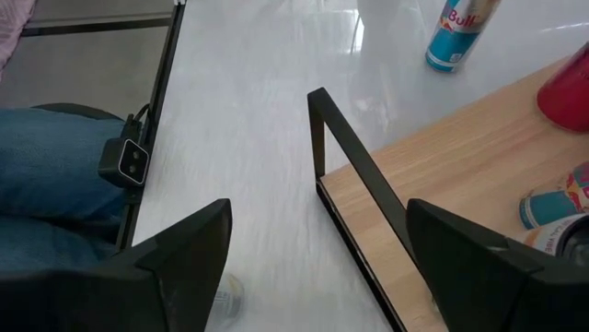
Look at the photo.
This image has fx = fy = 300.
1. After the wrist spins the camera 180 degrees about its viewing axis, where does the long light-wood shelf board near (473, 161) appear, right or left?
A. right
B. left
B
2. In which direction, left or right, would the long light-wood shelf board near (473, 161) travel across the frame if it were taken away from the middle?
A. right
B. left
A
